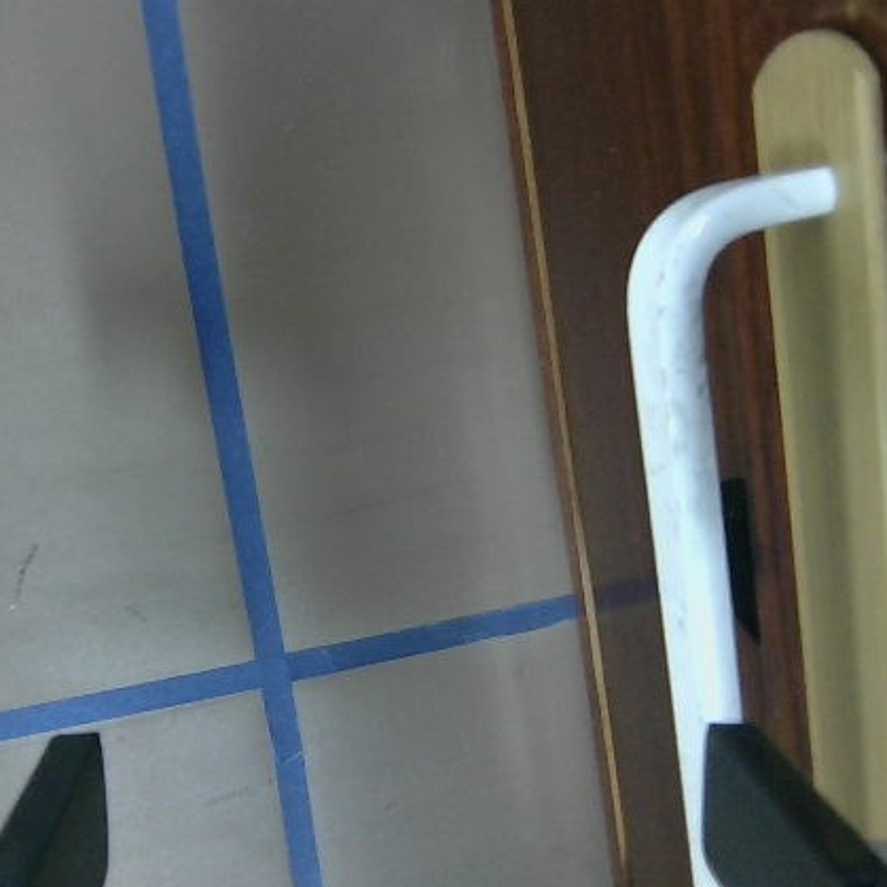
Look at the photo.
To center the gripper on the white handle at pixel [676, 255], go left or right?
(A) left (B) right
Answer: B
